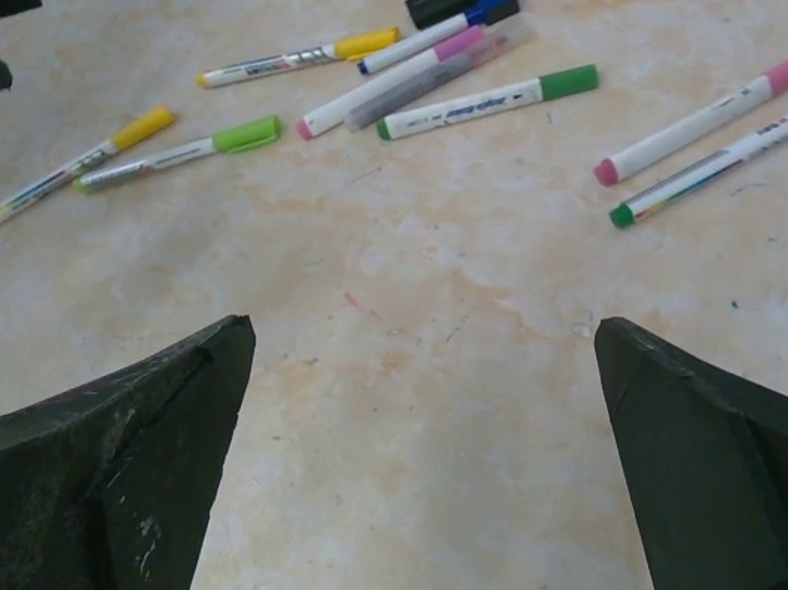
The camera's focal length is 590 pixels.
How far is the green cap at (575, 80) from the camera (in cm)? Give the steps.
Actual size: about 3.0 cm
Opposite edges: (542, 89), (598, 75)
Size in the image = sqrt((598 - 542)^2 + (89 - 75)^2) = 58 px
Depth = focal length * actual size / size in the image = 590 * 3.0 / 58 = 30.5 cm
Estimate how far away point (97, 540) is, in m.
0.082
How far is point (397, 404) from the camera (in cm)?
25.8
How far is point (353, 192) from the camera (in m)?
0.320
